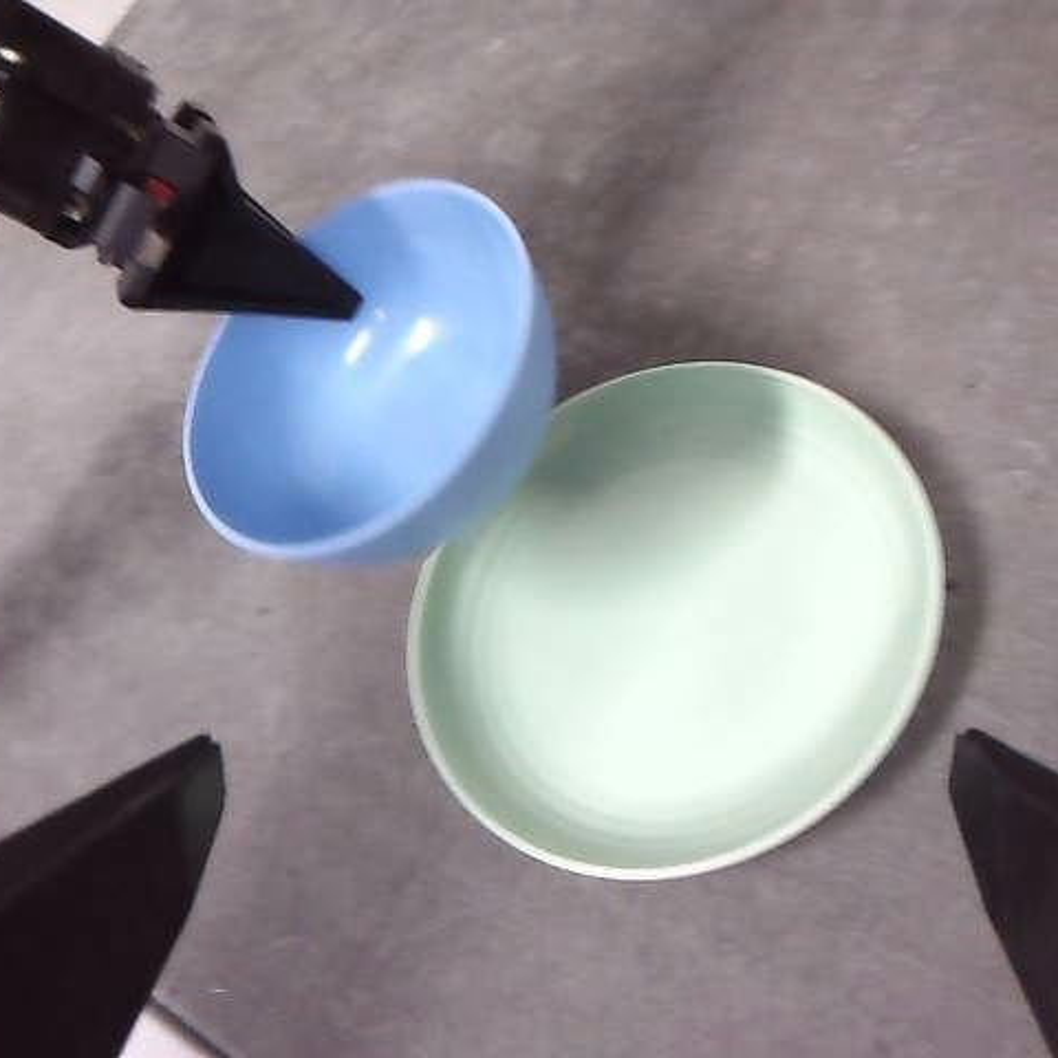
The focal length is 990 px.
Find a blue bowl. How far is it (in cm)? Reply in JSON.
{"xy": [344, 441], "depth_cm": 39.6}
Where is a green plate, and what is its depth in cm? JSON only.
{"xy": [673, 651], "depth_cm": 37.3}
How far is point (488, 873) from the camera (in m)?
0.36
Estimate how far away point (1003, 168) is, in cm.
41.7
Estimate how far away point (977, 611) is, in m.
0.34
